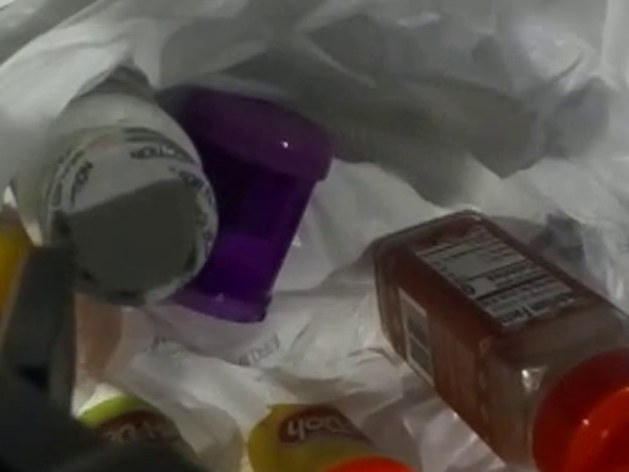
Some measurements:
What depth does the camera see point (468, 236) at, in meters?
0.362 m.
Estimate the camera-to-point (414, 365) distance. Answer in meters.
0.367 m.
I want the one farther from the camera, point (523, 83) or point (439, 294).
Point (439, 294).
